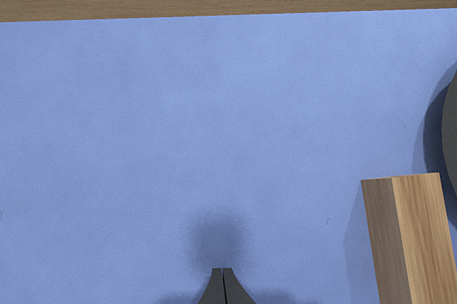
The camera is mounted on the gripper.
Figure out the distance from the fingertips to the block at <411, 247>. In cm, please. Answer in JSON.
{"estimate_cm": 12.1}
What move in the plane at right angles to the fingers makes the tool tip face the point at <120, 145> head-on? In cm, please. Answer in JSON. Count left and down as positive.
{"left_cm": 6.9, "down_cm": -8.6}
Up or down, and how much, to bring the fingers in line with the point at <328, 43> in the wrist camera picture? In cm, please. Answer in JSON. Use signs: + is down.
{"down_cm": -16.5}
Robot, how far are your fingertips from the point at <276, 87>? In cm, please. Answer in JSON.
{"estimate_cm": 14.0}
